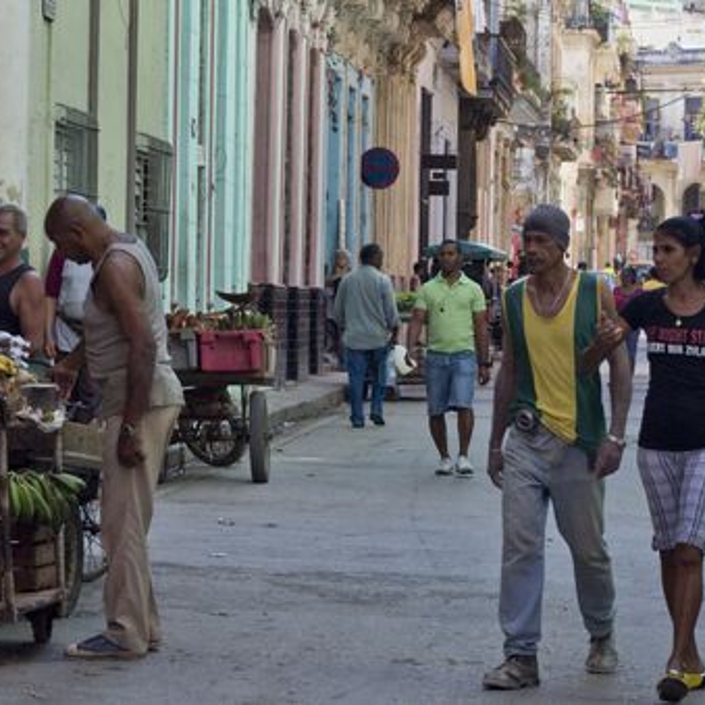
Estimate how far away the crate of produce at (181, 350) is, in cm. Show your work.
Edge pixels: (184, 328), (183, 371)
Actual size: about 28.4 cm
Apparent size = sqrt((184 - 183)^2 + (371 - 328)^2) = 43 px
Focal length: about 2650 px
Distance = focal length * actual size / apparent size = 2650 * 28.4 / 43 = 1750.2 cm
